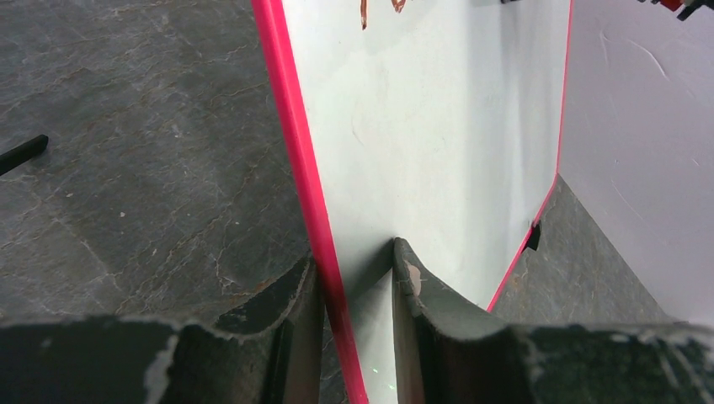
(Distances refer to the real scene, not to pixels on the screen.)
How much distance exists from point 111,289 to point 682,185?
64.6cm

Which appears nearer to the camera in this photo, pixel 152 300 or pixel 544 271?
pixel 152 300

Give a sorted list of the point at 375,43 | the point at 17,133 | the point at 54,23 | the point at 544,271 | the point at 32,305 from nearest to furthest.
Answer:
1. the point at 375,43
2. the point at 32,305
3. the point at 17,133
4. the point at 54,23
5. the point at 544,271

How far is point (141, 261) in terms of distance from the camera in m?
0.20

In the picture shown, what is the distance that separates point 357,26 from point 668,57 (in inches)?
20.69

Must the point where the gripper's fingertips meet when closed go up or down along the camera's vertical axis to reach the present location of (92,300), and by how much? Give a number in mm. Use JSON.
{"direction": "down", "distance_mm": 29}

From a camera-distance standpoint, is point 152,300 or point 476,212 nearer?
point 152,300

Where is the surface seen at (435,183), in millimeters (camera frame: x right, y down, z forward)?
(35, -10, 174)

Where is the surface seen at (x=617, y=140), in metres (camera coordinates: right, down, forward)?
(0.365, -0.090, 0.516)

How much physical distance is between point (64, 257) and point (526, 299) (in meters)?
0.37

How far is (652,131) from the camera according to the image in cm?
48.8

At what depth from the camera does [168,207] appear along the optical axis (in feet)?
0.71

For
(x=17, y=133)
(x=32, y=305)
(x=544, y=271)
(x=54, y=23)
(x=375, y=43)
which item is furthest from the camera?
(x=544, y=271)

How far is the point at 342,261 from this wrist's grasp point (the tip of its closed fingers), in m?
0.03

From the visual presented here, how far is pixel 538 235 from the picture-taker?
40.0 centimetres

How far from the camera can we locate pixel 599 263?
1.597 ft

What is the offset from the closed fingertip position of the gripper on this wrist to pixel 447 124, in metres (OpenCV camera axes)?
(0.043, -0.057, 0.028)

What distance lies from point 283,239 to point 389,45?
6.15 inches

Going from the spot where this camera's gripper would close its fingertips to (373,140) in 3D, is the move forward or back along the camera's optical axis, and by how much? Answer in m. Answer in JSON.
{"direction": "back", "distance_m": 0.018}

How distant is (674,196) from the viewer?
0.50m

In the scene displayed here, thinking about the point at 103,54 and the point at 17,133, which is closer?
the point at 17,133

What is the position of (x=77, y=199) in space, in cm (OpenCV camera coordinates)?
(-15.2, -0.2, 19.2)

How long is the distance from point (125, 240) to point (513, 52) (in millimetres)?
261

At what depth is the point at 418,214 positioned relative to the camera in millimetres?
164

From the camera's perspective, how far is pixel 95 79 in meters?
0.23

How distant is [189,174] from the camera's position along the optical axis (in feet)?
0.76

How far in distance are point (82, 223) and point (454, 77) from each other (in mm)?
204
